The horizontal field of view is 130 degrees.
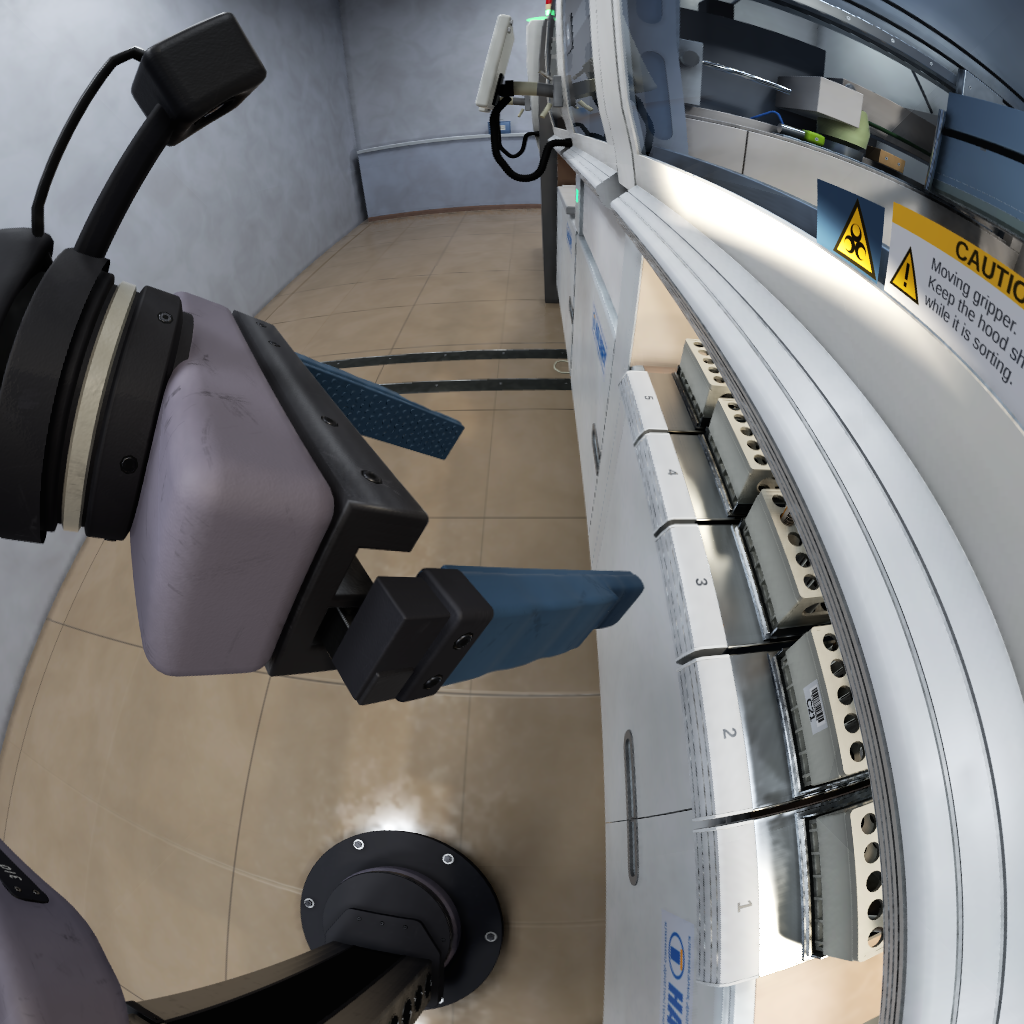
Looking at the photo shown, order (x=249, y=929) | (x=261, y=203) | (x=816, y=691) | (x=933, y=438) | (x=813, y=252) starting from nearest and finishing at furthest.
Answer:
(x=933, y=438) < (x=813, y=252) < (x=816, y=691) < (x=249, y=929) < (x=261, y=203)

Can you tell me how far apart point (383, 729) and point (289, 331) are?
8.654 ft

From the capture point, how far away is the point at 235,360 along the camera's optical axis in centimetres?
9.1

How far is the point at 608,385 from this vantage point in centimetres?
89.0

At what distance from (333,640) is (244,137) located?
409.2 centimetres

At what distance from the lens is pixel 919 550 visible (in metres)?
0.105

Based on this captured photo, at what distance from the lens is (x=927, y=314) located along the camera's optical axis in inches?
3.71

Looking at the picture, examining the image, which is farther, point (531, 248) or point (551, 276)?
point (531, 248)

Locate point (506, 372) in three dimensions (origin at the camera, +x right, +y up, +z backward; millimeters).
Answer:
(-26, 665, -2083)

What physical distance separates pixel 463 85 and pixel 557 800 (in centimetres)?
633.7

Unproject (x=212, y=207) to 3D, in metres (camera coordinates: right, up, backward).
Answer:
(-2.050, 2.084, -2.107)

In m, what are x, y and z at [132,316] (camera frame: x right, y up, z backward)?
(-0.079, 0.041, -0.064)

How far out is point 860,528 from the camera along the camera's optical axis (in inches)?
4.94

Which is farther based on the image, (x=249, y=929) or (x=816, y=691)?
(x=249, y=929)

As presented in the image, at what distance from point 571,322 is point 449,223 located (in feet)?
12.118

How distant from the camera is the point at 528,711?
1.081 metres

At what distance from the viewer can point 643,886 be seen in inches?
17.63

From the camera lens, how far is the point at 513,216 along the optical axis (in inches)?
171.42

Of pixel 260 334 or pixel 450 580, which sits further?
pixel 260 334

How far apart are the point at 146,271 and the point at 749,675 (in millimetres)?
3040

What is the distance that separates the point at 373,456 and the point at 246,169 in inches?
157.00

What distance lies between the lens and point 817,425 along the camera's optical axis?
15.6 cm

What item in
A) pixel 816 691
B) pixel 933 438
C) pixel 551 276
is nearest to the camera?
pixel 933 438
